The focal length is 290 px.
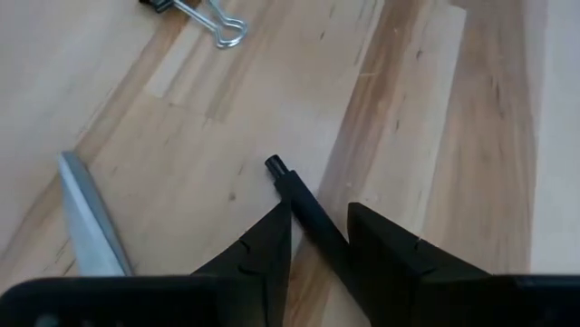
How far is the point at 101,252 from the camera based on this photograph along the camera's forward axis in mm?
103

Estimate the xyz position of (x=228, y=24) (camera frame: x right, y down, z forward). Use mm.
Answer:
(-33, -69, 144)

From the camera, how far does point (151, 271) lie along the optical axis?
104 millimetres

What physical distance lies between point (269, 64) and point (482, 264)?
0.123 metres

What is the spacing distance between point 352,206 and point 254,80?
0.073 m

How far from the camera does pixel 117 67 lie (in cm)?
13.3

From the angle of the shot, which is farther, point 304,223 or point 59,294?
point 304,223

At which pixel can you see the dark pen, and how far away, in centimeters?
[304,211], 11.0 centimeters

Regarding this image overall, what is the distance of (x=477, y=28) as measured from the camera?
0.154 meters

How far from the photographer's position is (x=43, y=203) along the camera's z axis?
0.110 metres

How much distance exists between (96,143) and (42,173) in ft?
0.072

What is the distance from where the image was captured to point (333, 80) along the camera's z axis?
137mm

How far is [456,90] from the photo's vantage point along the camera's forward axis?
0.458 feet

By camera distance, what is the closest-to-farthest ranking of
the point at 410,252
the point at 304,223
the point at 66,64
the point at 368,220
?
the point at 410,252 < the point at 368,220 < the point at 304,223 < the point at 66,64

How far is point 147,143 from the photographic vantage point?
121mm

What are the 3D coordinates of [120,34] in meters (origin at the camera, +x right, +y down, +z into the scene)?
(-0.084, -0.061, 0.139)

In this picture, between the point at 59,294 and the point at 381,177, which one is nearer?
the point at 59,294

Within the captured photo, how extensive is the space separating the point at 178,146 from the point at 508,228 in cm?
13.9
